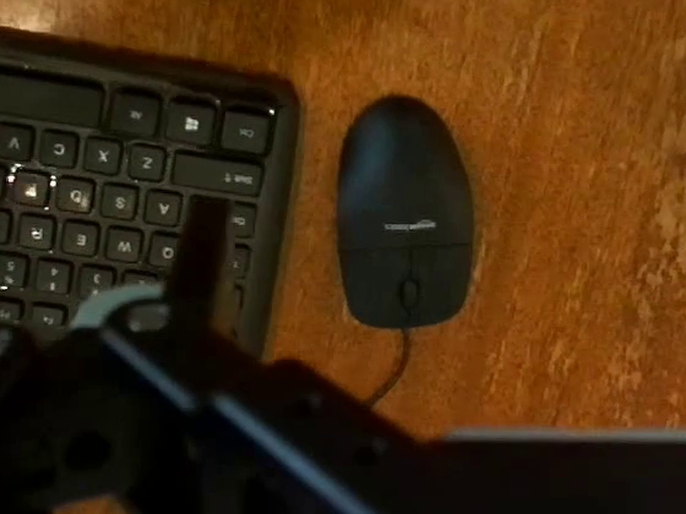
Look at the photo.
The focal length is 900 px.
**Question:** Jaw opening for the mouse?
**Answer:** 2.4 inches.

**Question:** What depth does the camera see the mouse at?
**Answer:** 15.4 inches.

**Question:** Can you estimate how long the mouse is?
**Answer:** 4.3 inches.

